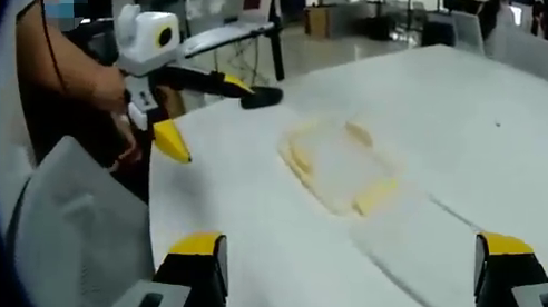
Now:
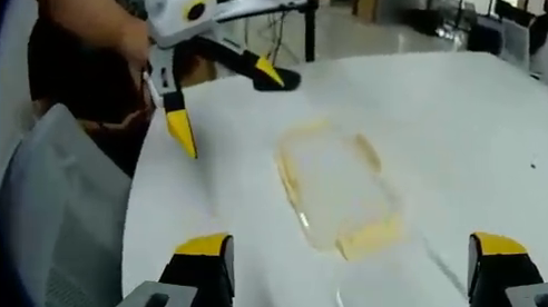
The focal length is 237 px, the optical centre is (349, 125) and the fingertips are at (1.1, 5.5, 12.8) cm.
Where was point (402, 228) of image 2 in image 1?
[404, 186]
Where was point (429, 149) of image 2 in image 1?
[409, 127]
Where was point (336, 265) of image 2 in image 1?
[355, 222]
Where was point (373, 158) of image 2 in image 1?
[365, 138]
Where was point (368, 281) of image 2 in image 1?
[386, 229]
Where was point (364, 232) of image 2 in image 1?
[373, 194]
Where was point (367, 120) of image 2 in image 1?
[350, 114]
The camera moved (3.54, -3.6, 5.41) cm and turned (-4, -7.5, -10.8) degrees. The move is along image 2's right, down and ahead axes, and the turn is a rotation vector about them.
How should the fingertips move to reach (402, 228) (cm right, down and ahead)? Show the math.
Match in image 1: (404, 186)
Lens distortion: too large to triangulate
Estimated depth: about 22.7 cm
Right of the camera: about 5.5 cm
Down from the camera: about 10.8 cm
Offset = (right, down, depth) - fingertips = (5.5, 10.8, 22.7) - (1.1, 5.5, 12.8) = (4.4, 5.3, 9.9) cm
Between the fingers? no
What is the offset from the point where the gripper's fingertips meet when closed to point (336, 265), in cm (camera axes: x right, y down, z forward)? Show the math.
Match in image 1: (355, 222)
Lens distortion: too large to triangulate
Estimated depth: about 19.0 cm
Right of the camera: about -1.2 cm
Down from the camera: about 12.9 cm
Offset = (right, down, depth) - fingertips = (-1.2, 12.9, 19.0) - (1.1, 5.5, 12.8) = (-2.3, 7.4, 6.2) cm
Between the fingers? no
